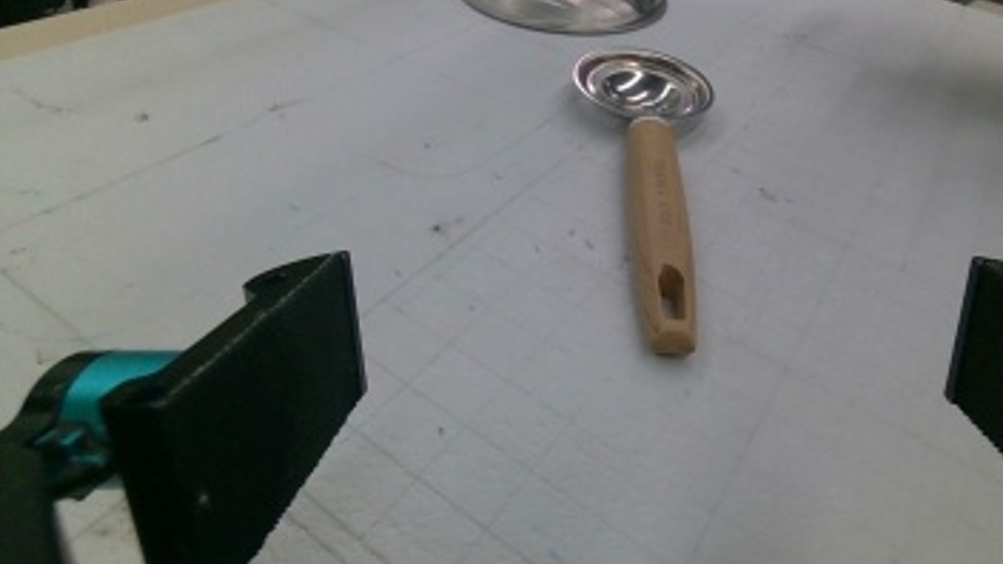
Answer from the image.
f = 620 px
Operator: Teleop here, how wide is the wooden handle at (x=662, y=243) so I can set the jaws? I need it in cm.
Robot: 2.0cm.
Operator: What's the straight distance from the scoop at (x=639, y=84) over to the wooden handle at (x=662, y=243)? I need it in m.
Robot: 0.138m.
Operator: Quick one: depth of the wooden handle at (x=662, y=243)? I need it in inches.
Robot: 8.9in.
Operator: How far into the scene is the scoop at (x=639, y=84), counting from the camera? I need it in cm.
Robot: 33.3cm.
